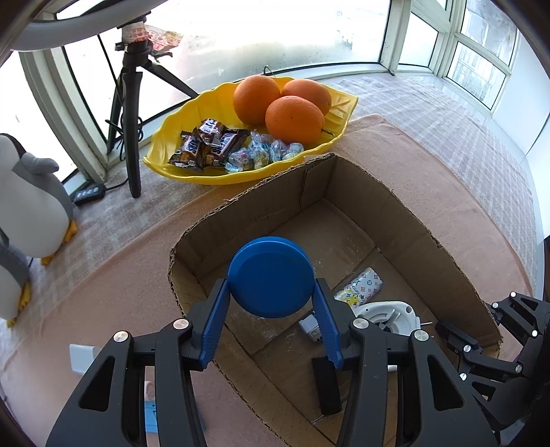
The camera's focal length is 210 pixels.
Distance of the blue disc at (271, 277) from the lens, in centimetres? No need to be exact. 11 centimetres
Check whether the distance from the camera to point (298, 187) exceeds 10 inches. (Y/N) N
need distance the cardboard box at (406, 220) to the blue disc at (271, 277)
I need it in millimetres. 122 millimetres
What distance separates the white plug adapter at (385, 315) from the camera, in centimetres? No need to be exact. 12 centimetres
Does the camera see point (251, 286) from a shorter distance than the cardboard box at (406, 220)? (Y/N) Y
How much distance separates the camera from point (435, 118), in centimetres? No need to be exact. 36 centimetres
